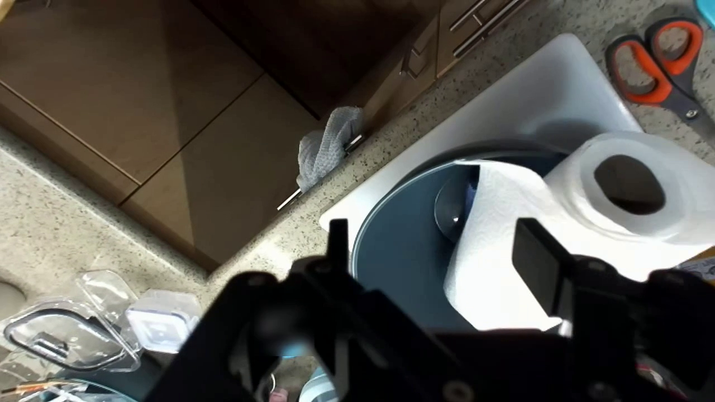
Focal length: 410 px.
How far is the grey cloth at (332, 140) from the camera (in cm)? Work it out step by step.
Actual size ≈ 13.4 cm
Opposite edges: (299, 170), (362, 114)
Apparent size = sqrt((362 - 299)^2 + (170 - 114)^2) = 84 px
Depth = focal length * actual size / apparent size = 410 * 13.4 / 84 = 65.4 cm
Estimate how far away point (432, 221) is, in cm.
50.6
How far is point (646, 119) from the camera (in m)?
0.412
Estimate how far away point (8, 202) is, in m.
0.659
